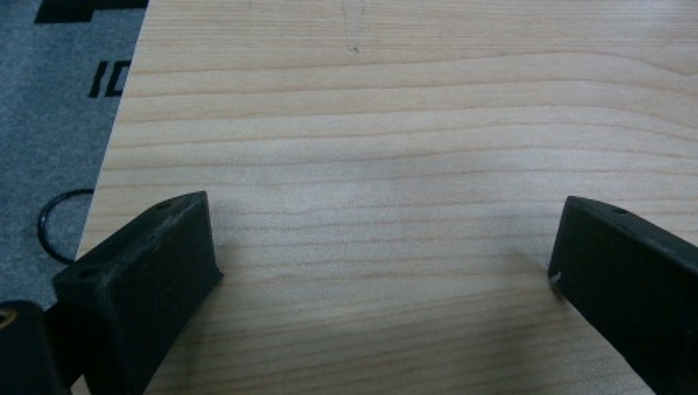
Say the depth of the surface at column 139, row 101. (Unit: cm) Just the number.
12.5
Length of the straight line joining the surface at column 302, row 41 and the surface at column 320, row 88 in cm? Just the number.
2.4
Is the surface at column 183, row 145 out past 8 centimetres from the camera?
Yes.
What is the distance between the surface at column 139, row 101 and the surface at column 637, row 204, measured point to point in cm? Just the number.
16.7
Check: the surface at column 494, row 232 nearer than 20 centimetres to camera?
Yes.
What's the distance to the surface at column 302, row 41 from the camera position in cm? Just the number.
13.6
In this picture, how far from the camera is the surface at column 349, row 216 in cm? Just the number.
10.7
